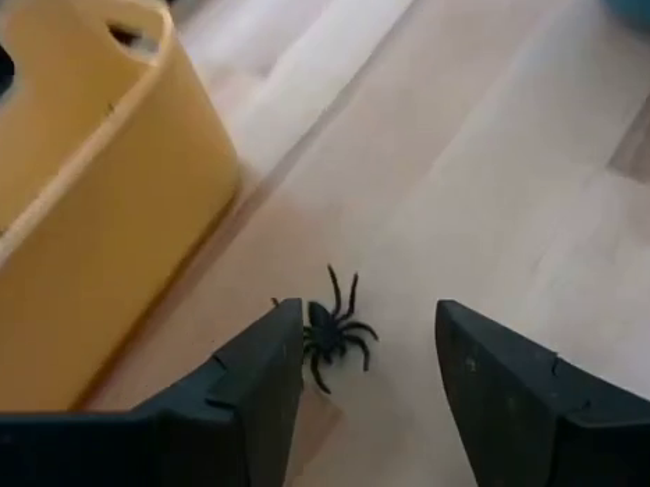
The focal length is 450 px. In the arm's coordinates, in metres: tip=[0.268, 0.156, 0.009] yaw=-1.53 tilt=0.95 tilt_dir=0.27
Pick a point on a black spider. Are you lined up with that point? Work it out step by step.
Black spider: pixel (334, 333)
Going straight down, the gripper lands at: (384, 340)
Gap right in the picture: about -0.014 m
Gap up in the picture: about 0.004 m
Picture right, in the arm's axes = (cos(yaw), sin(yaw)) = (cos(-1.53), sin(-1.53)) = (0.041, -0.999)
Picture up, in the arm's axes = (-sin(yaw), cos(yaw)) = (0.999, 0.041)
Move = gap right * picture right + gap up * picture up = -0.014 * (0.041, -0.999) + 0.004 * (0.999, 0.041) = (0.003, 0.014) m
New position = tip + move = (0.268, 0.156) + (0.003, 0.014) = (0.271, 0.170) m
Length of the move = sqrt(0.003^2 + 0.014^2) = 0.014 m
Lined up (within 0.02 m)? 0.014 < 0.02, so yes
